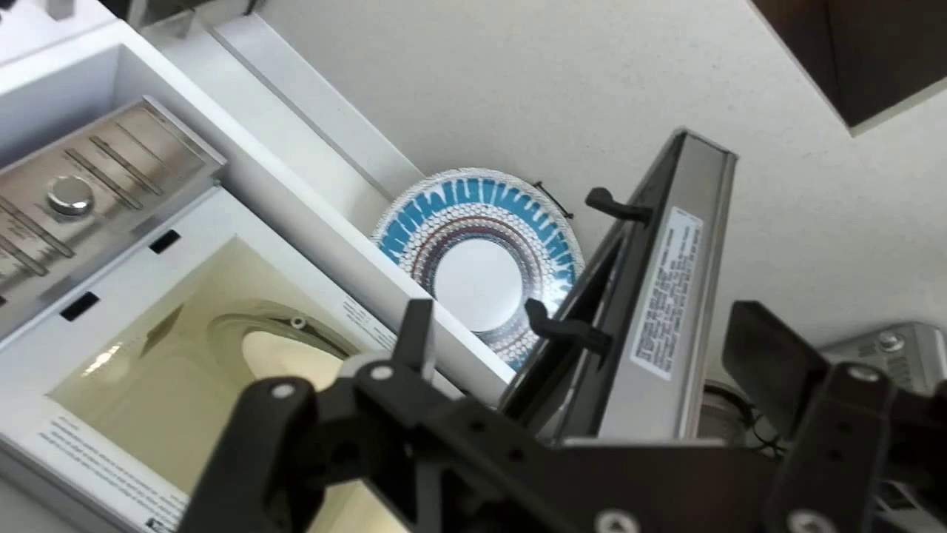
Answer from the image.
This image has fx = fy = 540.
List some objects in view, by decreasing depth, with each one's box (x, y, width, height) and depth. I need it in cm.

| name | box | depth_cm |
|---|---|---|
| blue white round placemat | [373, 168, 211, 202] | 100.2 |
| white shelf | [210, 13, 215, 185] | 100.2 |
| white shelf | [156, 29, 234, 206] | 94.6 |
| silver kitchen appliance | [820, 323, 127, 72] | 85.5 |
| white shelf | [0, 22, 513, 381] | 45.4 |
| silver kitchen appliance | [0, 97, 225, 241] | 40.7 |
| silver kitchen appliance | [500, 130, 238, 315] | 19.9 |

